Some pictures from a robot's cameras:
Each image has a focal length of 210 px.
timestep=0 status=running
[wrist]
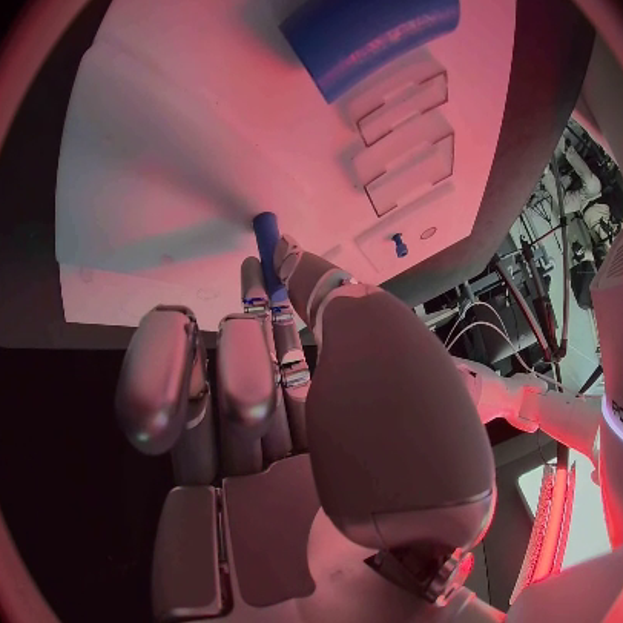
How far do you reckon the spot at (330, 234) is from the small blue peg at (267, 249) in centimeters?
About 8.0 cm, straight-line.

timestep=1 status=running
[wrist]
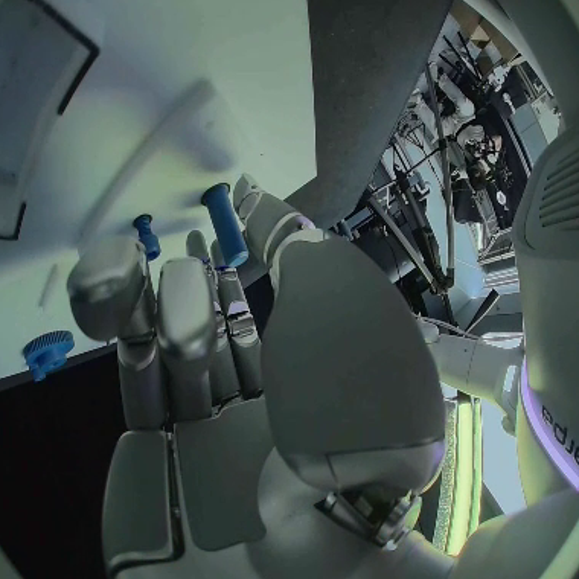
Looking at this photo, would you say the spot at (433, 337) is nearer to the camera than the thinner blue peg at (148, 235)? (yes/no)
no

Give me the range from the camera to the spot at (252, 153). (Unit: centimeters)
It's about 12.2 cm away.

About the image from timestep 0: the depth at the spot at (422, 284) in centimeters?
Its depth is about 44.1 cm.

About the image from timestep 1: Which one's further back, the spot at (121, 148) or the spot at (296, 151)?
The spot at (296, 151) is the more distant one.

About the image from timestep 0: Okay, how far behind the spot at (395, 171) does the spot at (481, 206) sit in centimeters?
It's 8.9 cm farther away.

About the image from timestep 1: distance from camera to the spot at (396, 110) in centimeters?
The camera is 18.0 cm from the spot at (396, 110).

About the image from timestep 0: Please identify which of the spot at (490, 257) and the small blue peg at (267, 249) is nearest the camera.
The small blue peg at (267, 249), I think.

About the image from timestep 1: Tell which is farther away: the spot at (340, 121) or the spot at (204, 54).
My answer is the spot at (340, 121).

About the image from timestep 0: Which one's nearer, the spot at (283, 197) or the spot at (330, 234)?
The spot at (283, 197) is closer to the camera.

